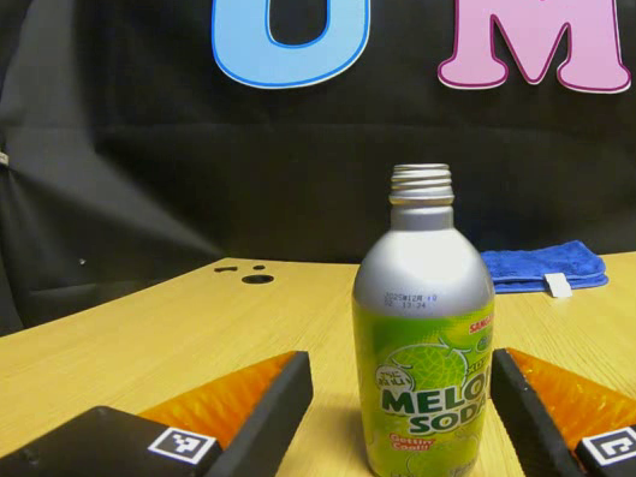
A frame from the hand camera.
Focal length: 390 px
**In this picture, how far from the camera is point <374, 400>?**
16cm

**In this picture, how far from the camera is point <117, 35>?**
60cm

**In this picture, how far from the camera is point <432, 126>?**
57cm

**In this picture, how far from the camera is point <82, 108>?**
63cm

